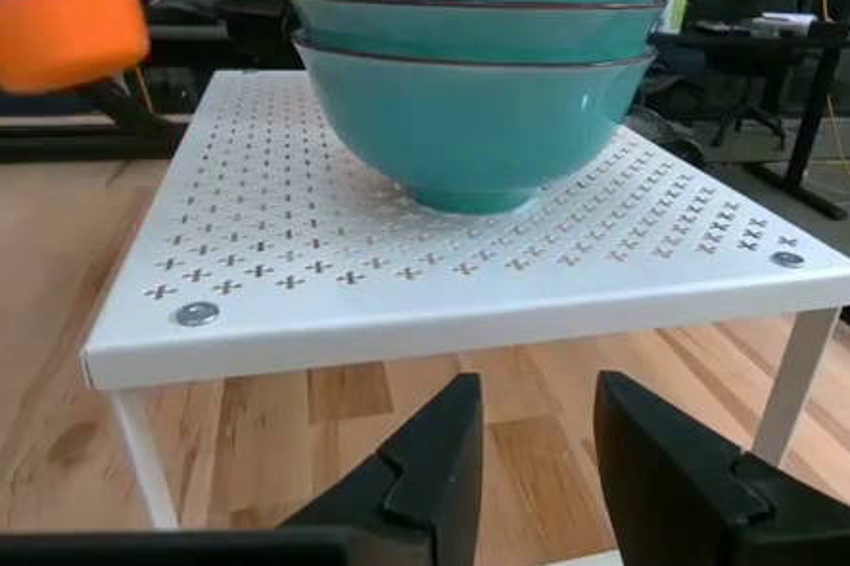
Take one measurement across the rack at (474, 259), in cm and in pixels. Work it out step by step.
Physical span ≈ 21.8 cm
Edge pixels: (101, 310), (809, 234)
Span in the image = sqrt((809 - 101)^2 + (310 - 234)^2) = 712 px
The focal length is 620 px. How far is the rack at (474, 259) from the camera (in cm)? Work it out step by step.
Depth = focal length * physical span / span in the image = 620 * 21.8 / 712 = 19.0 cm
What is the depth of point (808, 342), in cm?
21.4
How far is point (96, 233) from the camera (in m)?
0.50
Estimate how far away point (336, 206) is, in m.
0.22
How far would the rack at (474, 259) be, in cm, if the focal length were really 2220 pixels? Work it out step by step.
Depth = focal length * physical span / span in the image = 2220 * 21.8 / 712 = 68.0 cm
